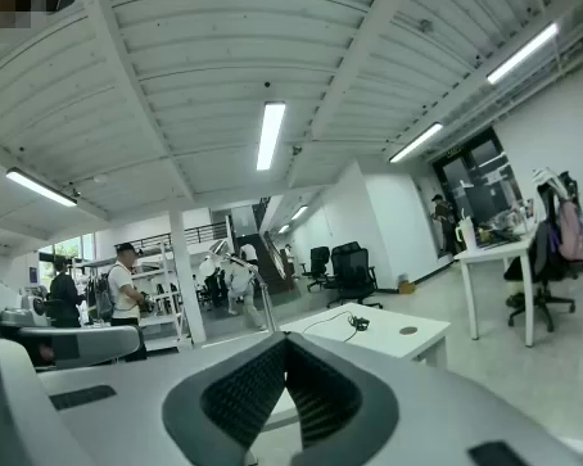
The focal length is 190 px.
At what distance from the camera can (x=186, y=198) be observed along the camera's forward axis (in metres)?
3.609

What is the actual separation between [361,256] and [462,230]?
1.718 m

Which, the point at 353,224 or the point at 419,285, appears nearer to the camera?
the point at 419,285

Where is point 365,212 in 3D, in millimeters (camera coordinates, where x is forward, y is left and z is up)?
(3766, -1483, 417)

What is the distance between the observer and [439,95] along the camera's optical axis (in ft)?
7.211

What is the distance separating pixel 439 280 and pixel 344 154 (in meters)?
3.030

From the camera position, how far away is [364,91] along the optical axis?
209.7 centimetres

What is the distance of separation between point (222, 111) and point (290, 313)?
3.685m

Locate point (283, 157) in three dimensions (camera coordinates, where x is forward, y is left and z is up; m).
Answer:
(3.268, 0.141, 1.326)

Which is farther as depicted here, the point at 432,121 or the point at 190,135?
the point at 432,121

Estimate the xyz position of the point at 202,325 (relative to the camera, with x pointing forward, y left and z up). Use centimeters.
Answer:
(322.7, 167.7, -174.1)

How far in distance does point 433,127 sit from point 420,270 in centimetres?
261.4

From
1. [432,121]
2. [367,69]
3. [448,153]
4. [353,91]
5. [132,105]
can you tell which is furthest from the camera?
[448,153]

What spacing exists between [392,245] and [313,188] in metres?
2.112

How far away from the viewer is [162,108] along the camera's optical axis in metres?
1.607

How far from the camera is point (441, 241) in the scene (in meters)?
3.851

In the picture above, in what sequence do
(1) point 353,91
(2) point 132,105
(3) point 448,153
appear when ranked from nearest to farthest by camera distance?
(2) point 132,105, (1) point 353,91, (3) point 448,153

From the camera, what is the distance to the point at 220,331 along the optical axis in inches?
135.39

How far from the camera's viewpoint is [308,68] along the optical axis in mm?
1640

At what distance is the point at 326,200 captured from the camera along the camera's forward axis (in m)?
5.038

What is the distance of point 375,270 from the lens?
370.6 centimetres

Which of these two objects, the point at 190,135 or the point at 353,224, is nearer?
the point at 190,135

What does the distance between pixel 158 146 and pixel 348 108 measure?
249.5 centimetres
